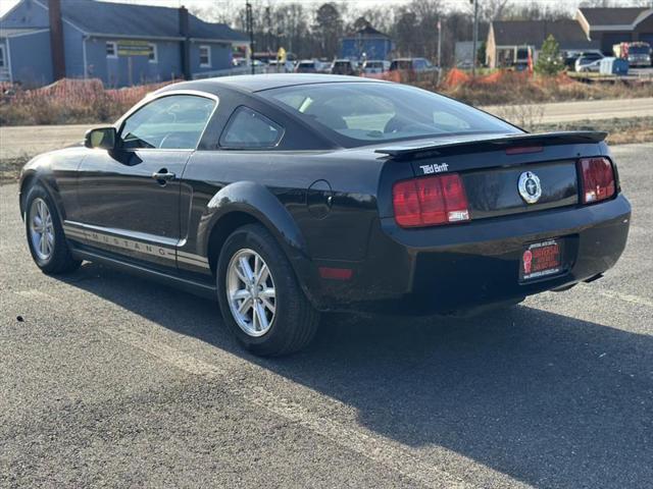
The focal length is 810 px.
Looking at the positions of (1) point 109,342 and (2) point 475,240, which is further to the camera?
(1) point 109,342

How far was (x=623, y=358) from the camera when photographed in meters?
4.54

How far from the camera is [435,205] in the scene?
393 cm

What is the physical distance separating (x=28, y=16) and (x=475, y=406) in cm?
5167

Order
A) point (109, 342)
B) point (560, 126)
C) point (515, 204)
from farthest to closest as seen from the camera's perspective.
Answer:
point (560, 126) > point (109, 342) > point (515, 204)

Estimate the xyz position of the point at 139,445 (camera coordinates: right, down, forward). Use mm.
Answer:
(-821, 883, 3559)

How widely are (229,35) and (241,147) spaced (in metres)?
53.6

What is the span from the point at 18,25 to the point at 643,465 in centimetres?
5164

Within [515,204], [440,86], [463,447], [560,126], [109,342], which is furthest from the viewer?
[440,86]

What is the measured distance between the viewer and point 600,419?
147 inches

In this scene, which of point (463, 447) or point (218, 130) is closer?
point (463, 447)

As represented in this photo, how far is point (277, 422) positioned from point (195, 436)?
15.1 inches

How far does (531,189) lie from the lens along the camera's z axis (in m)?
4.23

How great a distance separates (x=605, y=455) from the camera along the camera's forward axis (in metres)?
3.39

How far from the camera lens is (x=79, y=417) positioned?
3.86 meters

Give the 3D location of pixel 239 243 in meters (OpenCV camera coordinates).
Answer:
(-0.50, 0.00, 4.62)

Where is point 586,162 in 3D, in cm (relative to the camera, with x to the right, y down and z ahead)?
(145, -46, 453)

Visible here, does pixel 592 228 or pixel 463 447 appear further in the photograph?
pixel 592 228

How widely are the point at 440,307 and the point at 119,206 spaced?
2.67m

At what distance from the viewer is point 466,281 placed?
4.01 meters

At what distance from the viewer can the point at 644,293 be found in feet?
19.2

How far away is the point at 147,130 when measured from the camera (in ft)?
18.6

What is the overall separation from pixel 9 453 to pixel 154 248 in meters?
2.06
